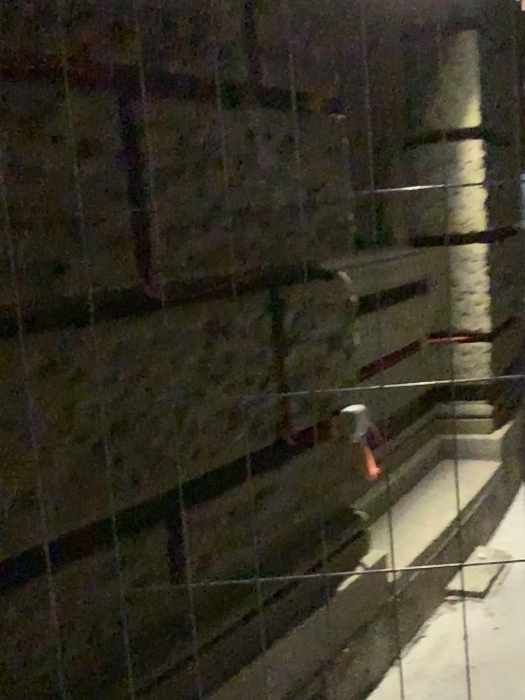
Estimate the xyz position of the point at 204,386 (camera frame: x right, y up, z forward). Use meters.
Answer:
(-0.15, -0.10, 2.53)

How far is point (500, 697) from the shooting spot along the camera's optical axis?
10.3 ft

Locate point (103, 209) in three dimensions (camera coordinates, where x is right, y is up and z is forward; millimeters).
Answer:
(-342, 304, 2113)

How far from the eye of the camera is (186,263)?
245 cm

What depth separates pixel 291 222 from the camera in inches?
115

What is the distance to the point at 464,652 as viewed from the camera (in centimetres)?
239

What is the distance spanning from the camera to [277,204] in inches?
112

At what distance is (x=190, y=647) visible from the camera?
183cm

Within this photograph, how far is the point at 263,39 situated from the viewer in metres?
2.85

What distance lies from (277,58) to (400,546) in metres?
1.90

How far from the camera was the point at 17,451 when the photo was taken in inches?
75.5

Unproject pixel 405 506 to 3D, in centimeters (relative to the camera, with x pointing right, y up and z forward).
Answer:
(61, -67, 416)

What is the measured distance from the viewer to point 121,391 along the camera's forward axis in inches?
89.2
